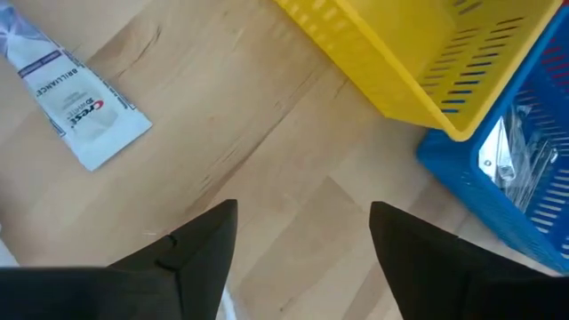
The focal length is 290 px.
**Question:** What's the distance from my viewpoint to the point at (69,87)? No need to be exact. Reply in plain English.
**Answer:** The point at (69,87) appears at a camera distance of 0.13 m.

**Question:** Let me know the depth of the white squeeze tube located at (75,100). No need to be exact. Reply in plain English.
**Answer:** The depth of the white squeeze tube located at (75,100) is 0.13 m.

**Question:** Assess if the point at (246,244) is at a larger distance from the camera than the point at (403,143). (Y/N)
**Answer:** N

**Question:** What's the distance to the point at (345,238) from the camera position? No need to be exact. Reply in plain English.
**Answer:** Looking through the camera, the point at (345,238) is about 0.19 m away.

